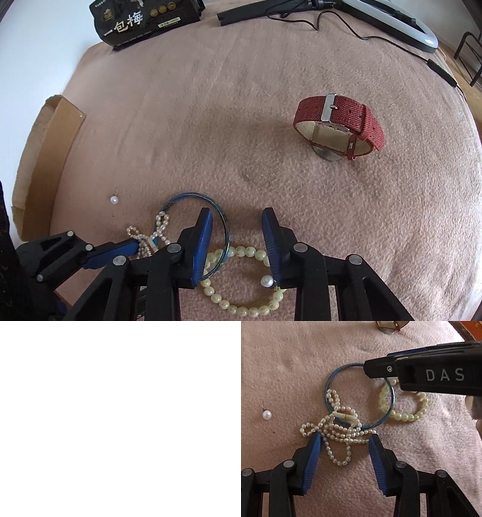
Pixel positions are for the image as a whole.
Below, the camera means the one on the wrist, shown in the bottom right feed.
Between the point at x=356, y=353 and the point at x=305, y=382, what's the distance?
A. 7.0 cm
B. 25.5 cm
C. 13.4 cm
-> A.
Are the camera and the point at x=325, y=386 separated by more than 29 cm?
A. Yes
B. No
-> B.
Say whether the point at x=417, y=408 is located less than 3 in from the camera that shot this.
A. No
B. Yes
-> A.
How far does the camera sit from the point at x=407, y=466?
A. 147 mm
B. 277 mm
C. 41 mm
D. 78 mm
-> D.
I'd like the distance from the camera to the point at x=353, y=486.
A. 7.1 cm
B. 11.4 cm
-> B.
